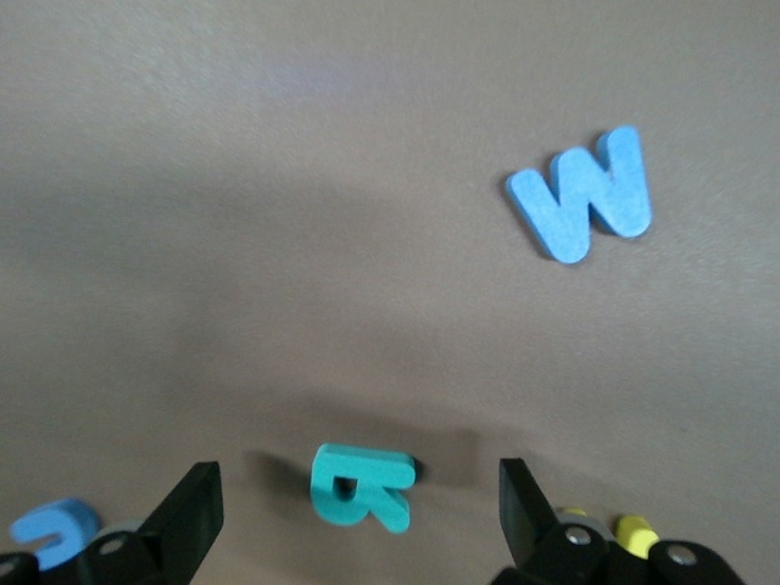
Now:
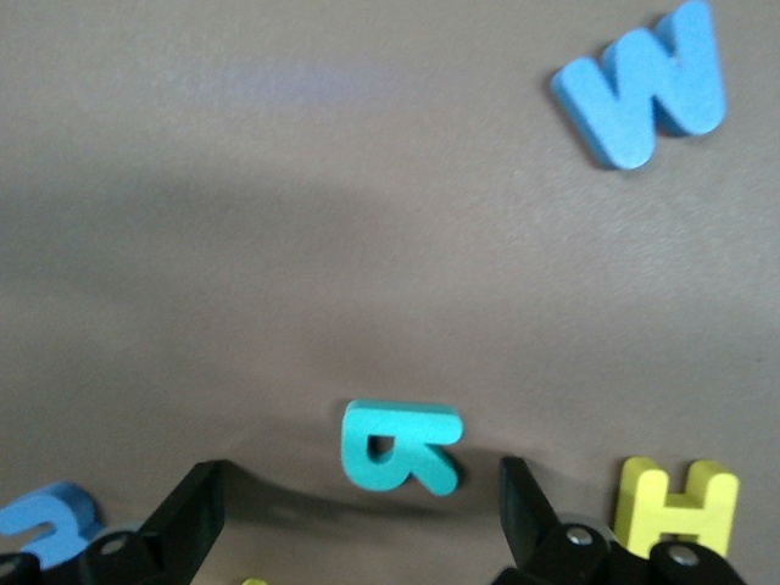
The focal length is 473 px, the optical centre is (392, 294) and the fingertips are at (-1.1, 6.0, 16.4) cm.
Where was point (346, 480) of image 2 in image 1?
[314, 514]
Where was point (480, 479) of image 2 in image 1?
[431, 519]
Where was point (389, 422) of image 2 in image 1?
[353, 465]
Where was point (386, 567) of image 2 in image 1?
out of view
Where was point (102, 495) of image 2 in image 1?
[104, 511]
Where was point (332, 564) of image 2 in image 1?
out of view
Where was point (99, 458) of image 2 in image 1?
[102, 477]
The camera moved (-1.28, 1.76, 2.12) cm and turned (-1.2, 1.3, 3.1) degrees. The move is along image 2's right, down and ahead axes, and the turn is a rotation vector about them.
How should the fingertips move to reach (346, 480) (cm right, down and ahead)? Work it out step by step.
Match in image 1: (314, 514)
Lens distortion: small
Corrected for the turn = (314, 514) rotated by (1.2, -1.3, -3.1) degrees = (315, 507)
Disparity in x = 315 - 346 = -31 px
Pixels from centre = 315 - 392 = -77 px
Depth = (focal length × move right - pixels from centre × move ahead) / disparity = (473 × (-1.28) - (-77) × 2.12) / (-31) = (-605.44 - (-163.24)) / (-31) = -442.2 / (-31) = 14.3 cm
Right of the camera = (x - centre x) × depth / focal length = (346 - 392) × 14.3 / 473 = -1.4 cm
Down from the camera = (y - centre y) × depth / focal length = (480 - 294) × 14.3 / 473 = 5.6 cm
Offset = (right, down, depth) - fingertips = (-1.4, 5.6, 14.3) - (-1.1, 6.0, 16.4) = (-0.3, -0.4, -2.1) cm
Between the fingers? yes
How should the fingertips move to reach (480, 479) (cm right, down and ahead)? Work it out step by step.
Match in image 1: (431, 519)
Lens distortion: small
Corrected for the turn = (431, 519) rotated by (1.2, -1.3, -3.1) degrees = (432, 504)
Disparity in x = 432 - 480 = -48 px
Pixels from centre = 432 - 392 = 40 px
Depth = (focal length × move right - pixels from centre × move ahead) / disparity = (473 × (-1.28) - 40 × 2.12) / (-48) = (-605.44 - 84.8) / (-48) = -690.24 / (-48) = 14.4 cm
Right of the camera = (x - centre x) × depth / focal length = (480 - 392) × 14.4 / 473 = 2.7 cm
Down from the camera = (y - centre y) × depth / focal length = (479 - 294) × 14.4 / 473 = 5.6 cm
Offset = (right, down, depth) - fingertips = (2.7, 5.6, 14.4) - (-1.1, 6.0, 16.4) = (3.8, -0.4, -2.0) cm
Between the fingers? maybe
